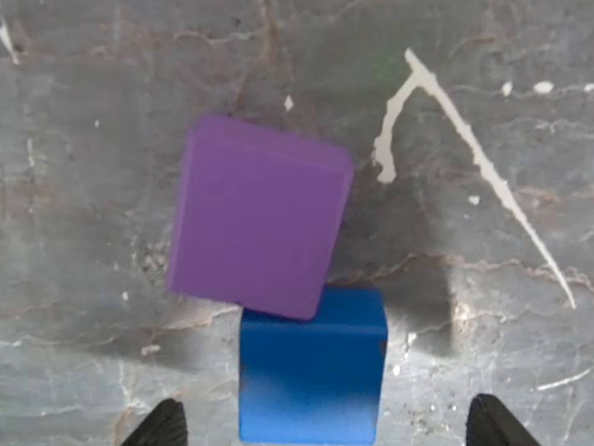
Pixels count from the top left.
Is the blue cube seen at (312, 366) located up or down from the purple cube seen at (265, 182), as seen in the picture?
down

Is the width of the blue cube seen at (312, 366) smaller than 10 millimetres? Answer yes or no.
No.

